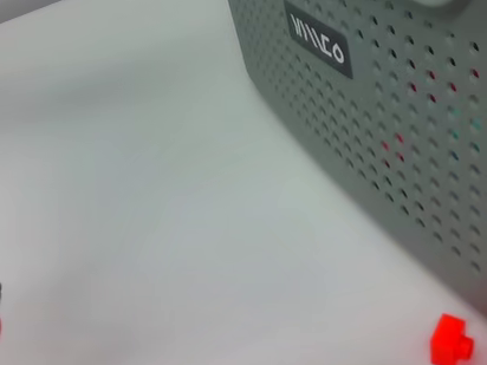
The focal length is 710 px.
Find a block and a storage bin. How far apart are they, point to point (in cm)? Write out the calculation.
Block: pixel (449, 341), depth ≈ 28.5 cm
Storage bin: pixel (400, 91), depth ≈ 27.0 cm
Gap across the image ≈ 10.1 cm
Depth gap = 28.5 - 27.0 = 1.5 cm
Straight-line distance = √(gap across the image² + depth gap²) = √(10.1² + 1.5²) = 10.2 cm
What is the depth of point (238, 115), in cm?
46.0
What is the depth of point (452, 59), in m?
0.24
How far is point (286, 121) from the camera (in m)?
0.42
